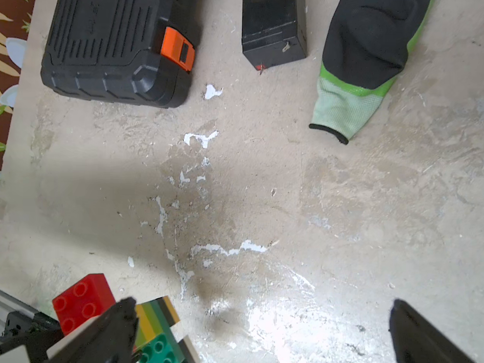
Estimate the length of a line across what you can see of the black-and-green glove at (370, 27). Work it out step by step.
Actual size: about 9.5 cm
Endpoints: (335, 12), (412, 46)
Apparent size = sqrt((412 - 335)^2 + (46 - 12)^2) = 84 px
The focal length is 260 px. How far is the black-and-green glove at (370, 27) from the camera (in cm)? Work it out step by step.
Distance from the camera = focal length * actual size / apparent size = 260 * 9.5 / 84 = 29.4 cm
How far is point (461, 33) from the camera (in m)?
0.267
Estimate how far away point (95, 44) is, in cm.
38.8
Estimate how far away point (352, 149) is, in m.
0.296
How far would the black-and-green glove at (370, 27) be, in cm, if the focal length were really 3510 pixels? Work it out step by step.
Distance from the camera = focal length * actual size / apparent size = 3510 * 9.5 / 84 = 397.0 cm
